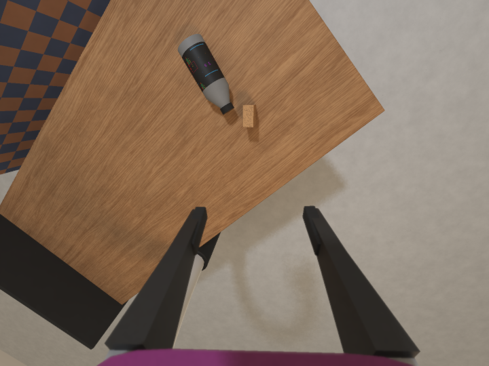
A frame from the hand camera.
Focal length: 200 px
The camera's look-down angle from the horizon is 67 degrees.
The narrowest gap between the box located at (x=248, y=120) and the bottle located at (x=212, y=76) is 0.9 in.
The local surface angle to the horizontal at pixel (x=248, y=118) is 0 degrees.
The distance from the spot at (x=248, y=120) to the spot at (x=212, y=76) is 4.4 in.
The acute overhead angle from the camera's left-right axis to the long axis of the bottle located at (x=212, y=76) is 59 degrees.
